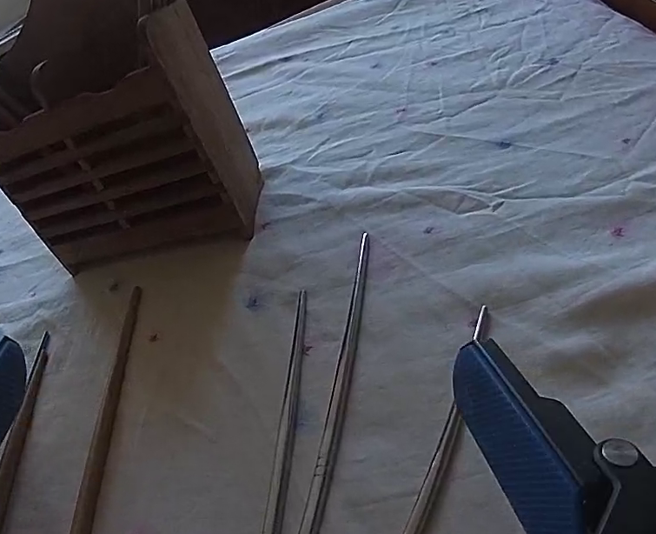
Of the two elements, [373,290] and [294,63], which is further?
[294,63]

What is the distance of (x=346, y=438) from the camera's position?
204mm

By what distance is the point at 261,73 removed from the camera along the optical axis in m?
0.48

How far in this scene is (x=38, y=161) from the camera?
276 millimetres

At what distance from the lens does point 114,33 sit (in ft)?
0.90

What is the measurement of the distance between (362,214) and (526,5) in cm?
27.5

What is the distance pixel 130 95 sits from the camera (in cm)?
24.7

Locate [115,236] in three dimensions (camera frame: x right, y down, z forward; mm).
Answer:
(-133, -18, 318)

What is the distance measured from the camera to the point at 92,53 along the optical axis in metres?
0.28

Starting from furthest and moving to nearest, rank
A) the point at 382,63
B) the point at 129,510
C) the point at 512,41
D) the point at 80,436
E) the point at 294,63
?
the point at 294,63
the point at 382,63
the point at 512,41
the point at 80,436
the point at 129,510

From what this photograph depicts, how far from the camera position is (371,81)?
1.303 ft

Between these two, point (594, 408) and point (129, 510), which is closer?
point (594, 408)

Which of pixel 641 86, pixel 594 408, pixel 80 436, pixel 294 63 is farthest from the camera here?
pixel 294 63

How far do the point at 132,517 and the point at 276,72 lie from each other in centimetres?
39.4

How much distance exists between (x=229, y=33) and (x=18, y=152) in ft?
3.76

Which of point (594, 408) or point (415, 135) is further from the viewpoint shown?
point (415, 135)

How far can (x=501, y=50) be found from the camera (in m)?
0.37

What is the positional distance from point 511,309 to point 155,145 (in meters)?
0.20

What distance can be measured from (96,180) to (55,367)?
11.3cm

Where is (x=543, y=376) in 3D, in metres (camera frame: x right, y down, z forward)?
(0.084, 0.044, 0.194)

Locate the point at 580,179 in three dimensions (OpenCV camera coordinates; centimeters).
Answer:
(13.4, -4.0, 25.5)

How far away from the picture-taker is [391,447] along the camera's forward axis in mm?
195

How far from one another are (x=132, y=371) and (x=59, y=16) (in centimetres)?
21.7
